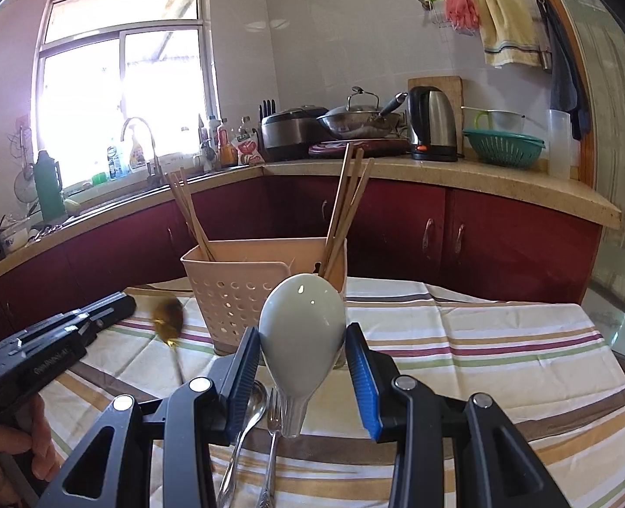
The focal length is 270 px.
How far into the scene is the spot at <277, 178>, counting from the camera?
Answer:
0.985 meters.
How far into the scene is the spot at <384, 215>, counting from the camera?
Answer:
0.687 meters.
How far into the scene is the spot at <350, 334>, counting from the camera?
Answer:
0.112 meters.
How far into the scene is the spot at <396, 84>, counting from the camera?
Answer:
1.029 meters.
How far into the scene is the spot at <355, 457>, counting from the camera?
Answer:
0.194 meters.
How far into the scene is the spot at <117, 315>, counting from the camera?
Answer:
0.152 meters.
